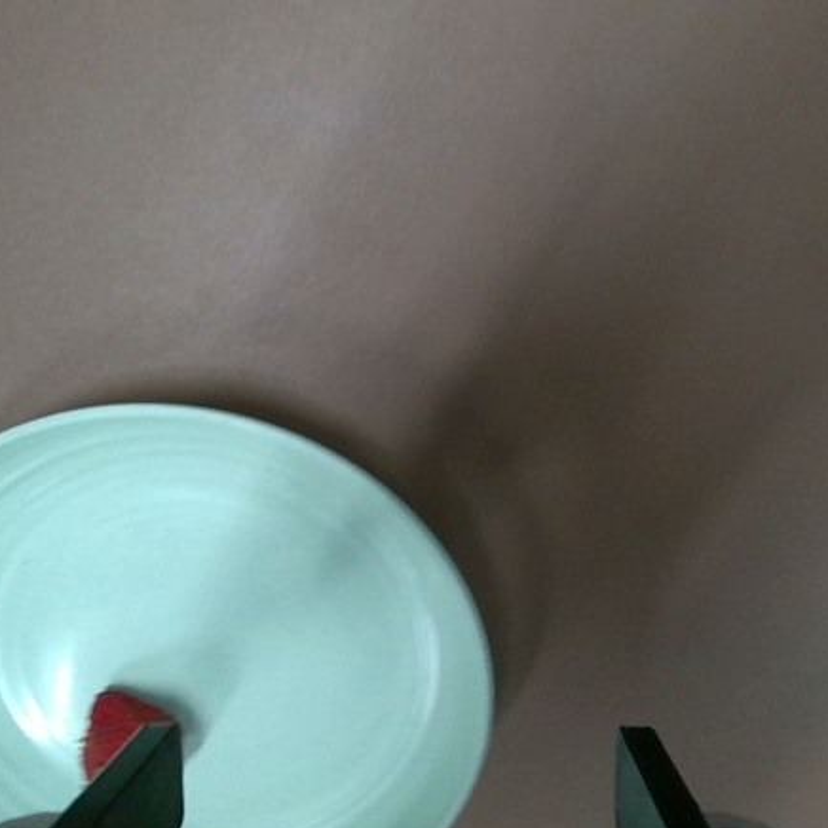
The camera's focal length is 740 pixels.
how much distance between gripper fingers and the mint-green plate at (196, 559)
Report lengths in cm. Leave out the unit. 10.6
